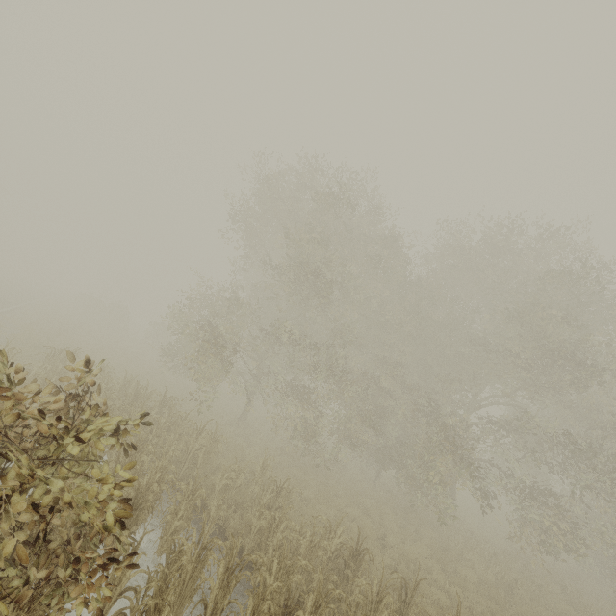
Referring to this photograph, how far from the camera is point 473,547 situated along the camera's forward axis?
14.3 meters

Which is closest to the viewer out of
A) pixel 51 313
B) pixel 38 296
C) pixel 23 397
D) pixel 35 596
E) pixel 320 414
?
pixel 23 397

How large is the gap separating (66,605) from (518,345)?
17.4m

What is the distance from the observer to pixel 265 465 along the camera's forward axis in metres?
11.0

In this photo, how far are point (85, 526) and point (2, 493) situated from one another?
1.94 metres

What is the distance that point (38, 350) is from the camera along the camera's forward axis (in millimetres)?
16031

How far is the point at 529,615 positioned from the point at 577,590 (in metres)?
7.75

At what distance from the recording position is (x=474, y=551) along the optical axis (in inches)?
535

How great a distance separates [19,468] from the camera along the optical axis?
3.04m

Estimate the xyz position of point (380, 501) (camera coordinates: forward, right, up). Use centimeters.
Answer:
(1591, 375, -1002)

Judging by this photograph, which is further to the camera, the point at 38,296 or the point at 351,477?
the point at 38,296

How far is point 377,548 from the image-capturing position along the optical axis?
443 inches

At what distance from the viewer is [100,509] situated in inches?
155

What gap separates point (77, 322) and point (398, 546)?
33435 mm

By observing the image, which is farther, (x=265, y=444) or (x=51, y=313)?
(x=51, y=313)

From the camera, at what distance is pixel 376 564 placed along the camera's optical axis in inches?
370

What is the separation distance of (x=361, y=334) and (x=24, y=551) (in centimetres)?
1846

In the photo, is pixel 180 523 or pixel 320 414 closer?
pixel 180 523

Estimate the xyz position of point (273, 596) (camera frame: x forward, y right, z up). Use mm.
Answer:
(5676, -630, -5312)

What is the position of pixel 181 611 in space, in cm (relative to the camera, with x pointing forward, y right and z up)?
(550, -226, -542)

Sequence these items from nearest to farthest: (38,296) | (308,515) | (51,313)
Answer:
(308,515) < (51,313) < (38,296)

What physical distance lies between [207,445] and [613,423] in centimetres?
1671

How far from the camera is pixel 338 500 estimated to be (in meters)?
13.2
